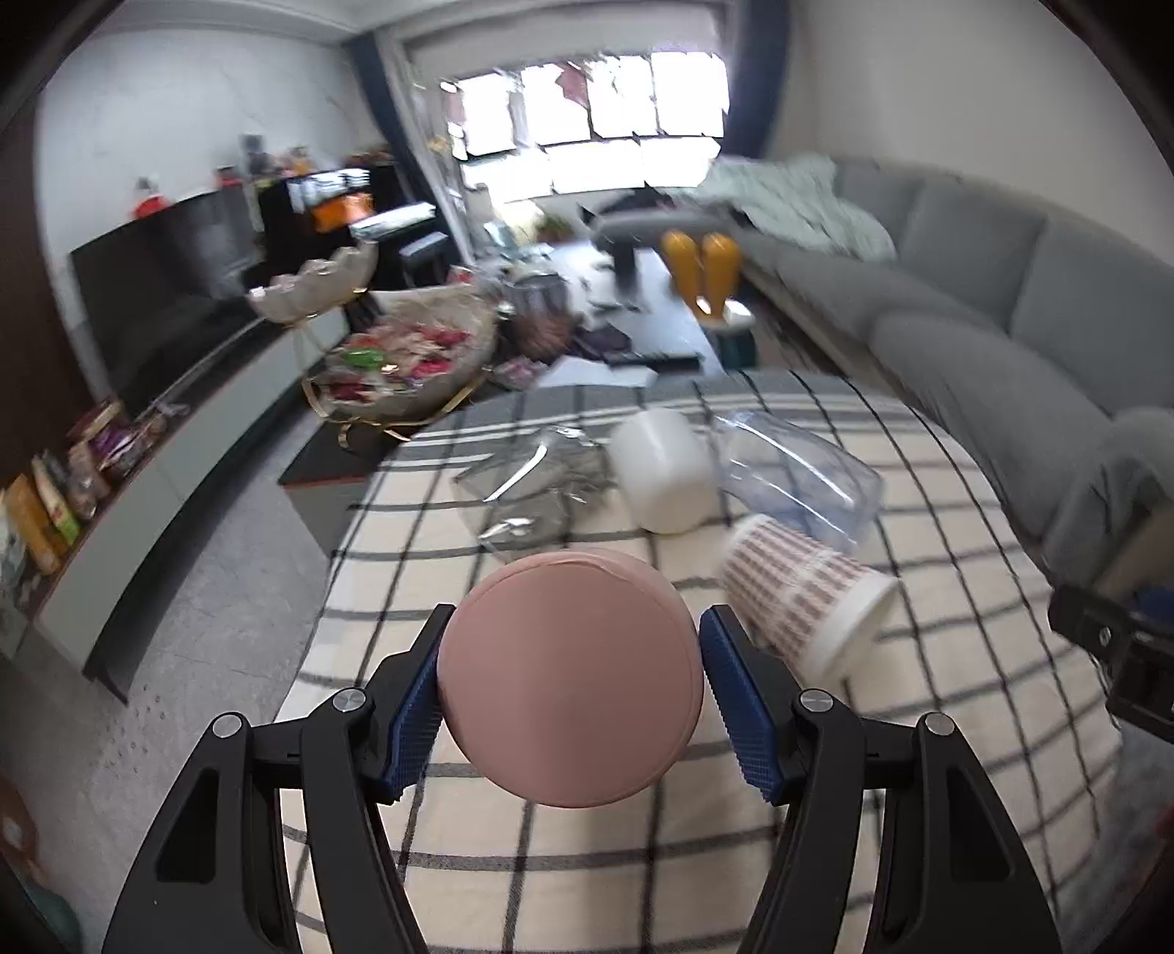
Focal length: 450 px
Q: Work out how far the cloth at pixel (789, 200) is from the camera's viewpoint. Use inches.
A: 68.7 inches
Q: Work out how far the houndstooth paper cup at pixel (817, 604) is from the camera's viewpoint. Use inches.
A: 7.4 inches
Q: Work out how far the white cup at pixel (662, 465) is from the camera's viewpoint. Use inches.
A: 11.2 inches
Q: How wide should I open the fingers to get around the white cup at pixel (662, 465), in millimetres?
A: 63 millimetres
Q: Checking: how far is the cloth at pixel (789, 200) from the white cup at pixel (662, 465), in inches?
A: 91.3 inches
